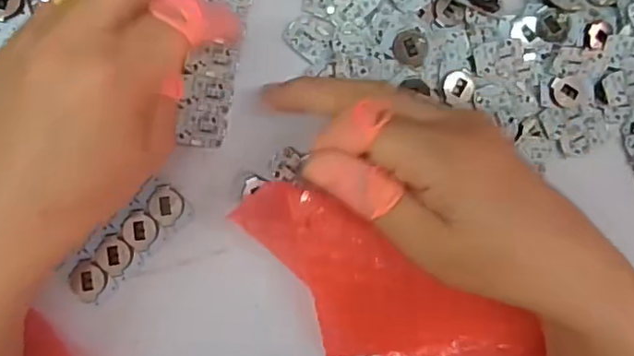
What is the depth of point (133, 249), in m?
0.283
